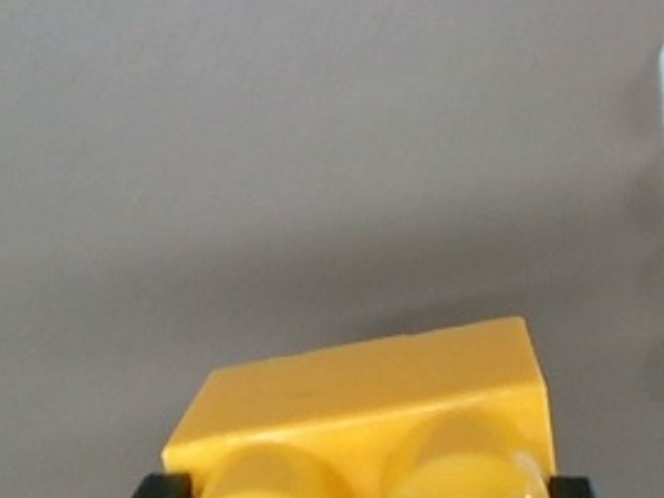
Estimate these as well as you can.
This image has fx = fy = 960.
The photo places the spot at <310, 117> at a depth of 0.325 m.
Seen from the camera, the spot at <662, 479> lies at a depth of 0.353 m.
The spot at <226, 38> has a depth from the camera of 0.319 m.
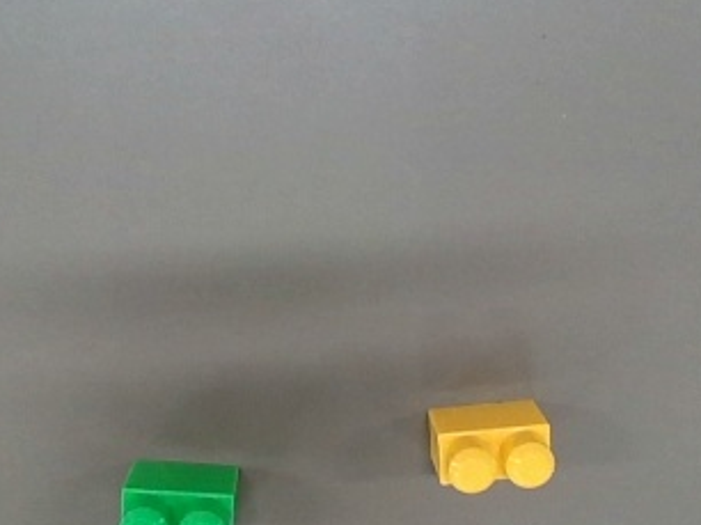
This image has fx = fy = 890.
The photo places the spot at <241, 184> at a depth of 0.494 m.
Seen from the camera, the spot at <651, 471> lies at a depth of 0.550 m.
The spot at <406, 216> has a depth from the camera of 0.504 m.
